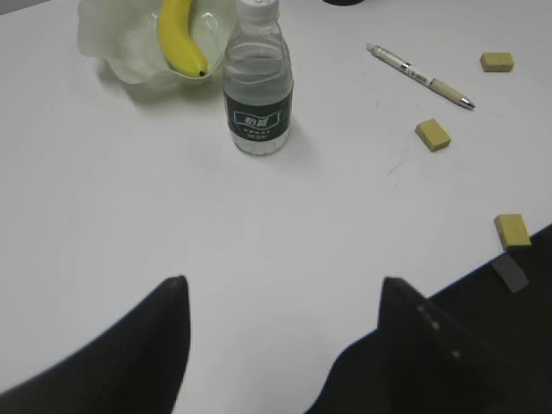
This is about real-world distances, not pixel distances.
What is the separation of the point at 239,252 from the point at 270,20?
0.197 m

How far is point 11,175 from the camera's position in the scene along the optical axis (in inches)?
17.25

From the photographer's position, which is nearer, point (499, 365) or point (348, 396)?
point (499, 365)

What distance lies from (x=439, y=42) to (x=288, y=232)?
1.057 ft

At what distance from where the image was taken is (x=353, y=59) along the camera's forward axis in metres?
0.524

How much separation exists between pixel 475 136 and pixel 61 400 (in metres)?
0.480

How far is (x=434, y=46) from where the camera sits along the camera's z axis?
0.534 metres

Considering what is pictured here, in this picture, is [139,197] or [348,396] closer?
[348,396]

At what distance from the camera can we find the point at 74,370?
7.5cm

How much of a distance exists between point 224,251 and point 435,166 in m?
0.230

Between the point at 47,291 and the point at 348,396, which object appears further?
the point at 47,291

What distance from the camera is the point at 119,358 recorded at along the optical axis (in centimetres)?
8.0

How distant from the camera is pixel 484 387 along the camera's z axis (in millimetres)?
71

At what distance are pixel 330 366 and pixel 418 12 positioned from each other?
0.455 metres

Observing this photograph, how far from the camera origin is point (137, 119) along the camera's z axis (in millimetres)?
476

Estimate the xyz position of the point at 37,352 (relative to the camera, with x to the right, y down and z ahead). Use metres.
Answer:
(-0.188, 0.115, 0.354)

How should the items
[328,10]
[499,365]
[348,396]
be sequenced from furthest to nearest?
1. [328,10]
2. [348,396]
3. [499,365]

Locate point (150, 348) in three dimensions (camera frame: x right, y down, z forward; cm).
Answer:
(-2.5, 2.8, 9.0)

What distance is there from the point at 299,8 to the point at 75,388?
1.909 ft

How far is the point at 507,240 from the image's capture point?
39.7 cm

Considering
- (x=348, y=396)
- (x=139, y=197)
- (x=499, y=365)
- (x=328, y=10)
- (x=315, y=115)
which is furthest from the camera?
(x=328, y=10)

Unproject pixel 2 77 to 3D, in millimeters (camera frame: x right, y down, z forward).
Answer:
(-317, -151, 506)

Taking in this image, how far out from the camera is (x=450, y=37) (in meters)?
0.542
